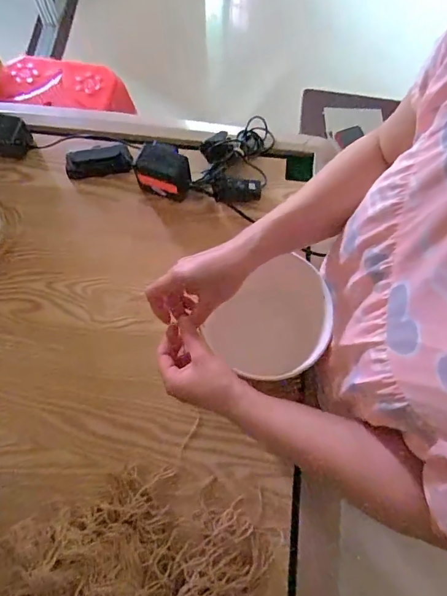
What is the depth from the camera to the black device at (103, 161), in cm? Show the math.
Opposite edges: (65, 167), (132, 156)
Real size across the view ~ 11.4 cm
Size in the image = sqrt((132 - 65)**2 + (167 - 156)**2) = 68 px
Focal length ~ 420 px
Distance = focal length * real size / size in the image = 420 * 11.4 / 68 = 70.4 cm
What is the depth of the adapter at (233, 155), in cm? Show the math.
Opposite edges: (253, 116), (253, 201)
Real size across the view ~ 14.1 cm
Size in the image = 201 - 116 = 85 px
Distance = focal length * real size / size in the image = 420 * 14.1 / 85 = 69.7 cm
